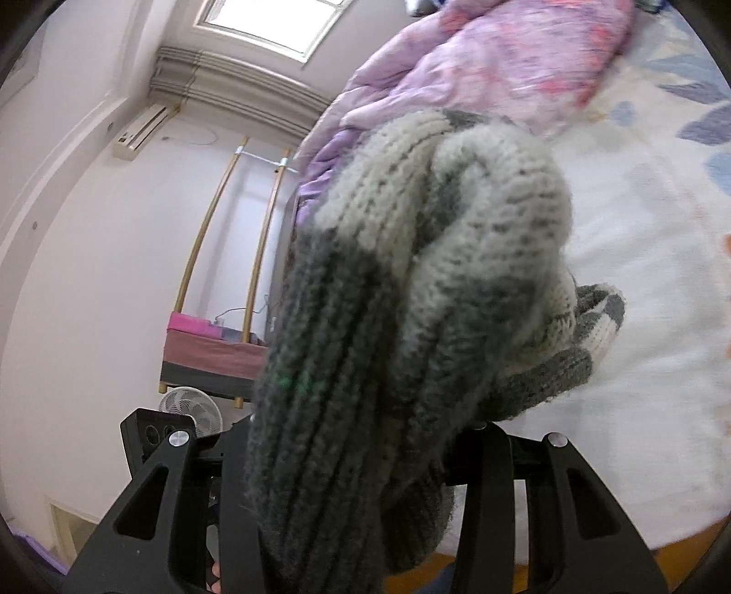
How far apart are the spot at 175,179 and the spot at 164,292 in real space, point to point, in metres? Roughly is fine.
1.26m.
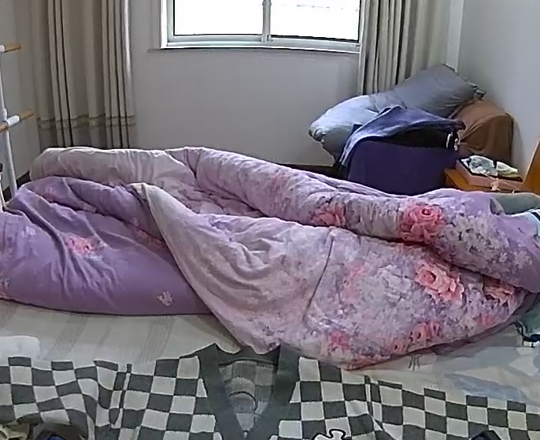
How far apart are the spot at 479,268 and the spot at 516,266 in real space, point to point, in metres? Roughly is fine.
0.09m.
